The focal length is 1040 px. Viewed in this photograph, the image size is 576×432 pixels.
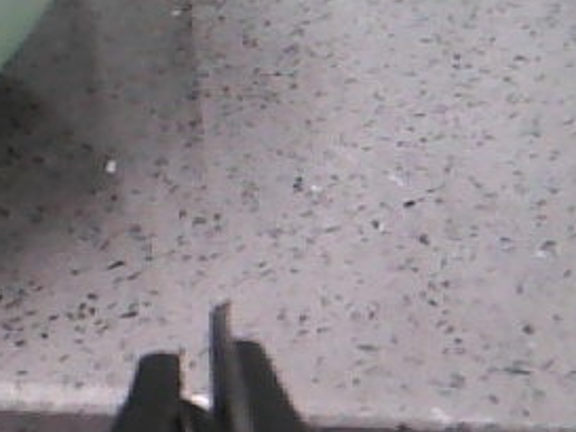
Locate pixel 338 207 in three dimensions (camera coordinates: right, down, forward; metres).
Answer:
(0.011, -0.002, 0.220)

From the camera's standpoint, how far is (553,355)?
0.626ft

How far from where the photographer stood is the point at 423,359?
189 mm

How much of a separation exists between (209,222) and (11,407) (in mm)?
59

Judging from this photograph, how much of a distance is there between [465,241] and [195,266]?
0.054 meters

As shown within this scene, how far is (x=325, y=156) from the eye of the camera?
0.767 ft

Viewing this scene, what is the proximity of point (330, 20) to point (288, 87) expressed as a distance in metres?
0.036

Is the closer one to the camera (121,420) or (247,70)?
(121,420)

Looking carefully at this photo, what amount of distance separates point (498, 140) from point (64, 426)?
11.8 cm

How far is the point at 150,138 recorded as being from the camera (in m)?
0.238

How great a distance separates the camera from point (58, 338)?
190 millimetres

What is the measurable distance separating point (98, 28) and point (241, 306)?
0.373 ft

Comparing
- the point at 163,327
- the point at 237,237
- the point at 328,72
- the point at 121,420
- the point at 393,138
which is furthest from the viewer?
the point at 328,72

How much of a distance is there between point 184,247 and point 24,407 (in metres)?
0.048

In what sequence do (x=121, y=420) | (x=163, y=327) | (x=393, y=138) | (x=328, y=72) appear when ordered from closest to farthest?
(x=121, y=420) < (x=163, y=327) < (x=393, y=138) < (x=328, y=72)

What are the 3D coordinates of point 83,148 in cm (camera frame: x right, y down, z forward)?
(-4.7, -1.5, 23.5)

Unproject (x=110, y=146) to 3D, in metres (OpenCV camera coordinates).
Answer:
(-0.041, -0.016, 0.236)

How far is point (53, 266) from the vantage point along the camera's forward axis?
204 mm

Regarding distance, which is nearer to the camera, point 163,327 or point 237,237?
point 163,327

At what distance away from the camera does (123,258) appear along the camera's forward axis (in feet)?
0.678

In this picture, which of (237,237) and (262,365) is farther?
(237,237)

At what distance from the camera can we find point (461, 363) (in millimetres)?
189

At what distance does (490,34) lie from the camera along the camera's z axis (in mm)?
276
